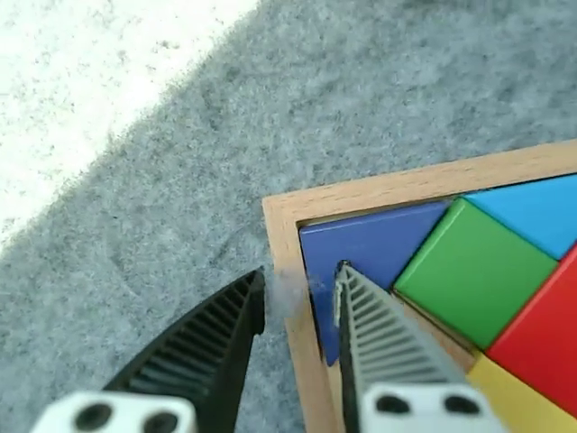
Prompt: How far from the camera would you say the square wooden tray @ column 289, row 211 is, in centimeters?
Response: 13.4 cm.

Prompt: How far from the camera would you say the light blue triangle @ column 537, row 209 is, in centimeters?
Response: 12.1 cm.

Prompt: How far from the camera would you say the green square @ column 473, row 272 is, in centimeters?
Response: 12.6 cm.

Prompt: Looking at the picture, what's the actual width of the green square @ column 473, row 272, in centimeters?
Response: 3.5 cm.

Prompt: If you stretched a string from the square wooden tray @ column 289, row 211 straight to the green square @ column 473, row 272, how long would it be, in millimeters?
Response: 60 mm.

